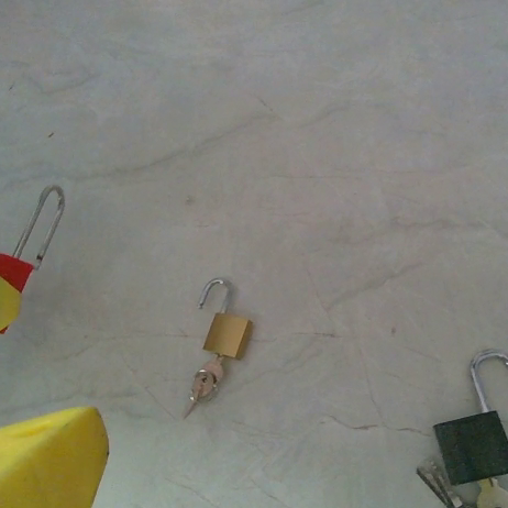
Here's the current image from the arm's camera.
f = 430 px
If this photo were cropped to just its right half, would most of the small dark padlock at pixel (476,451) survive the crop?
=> yes
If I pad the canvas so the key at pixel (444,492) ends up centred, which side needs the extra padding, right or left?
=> right
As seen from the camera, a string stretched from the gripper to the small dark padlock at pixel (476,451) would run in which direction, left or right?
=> right
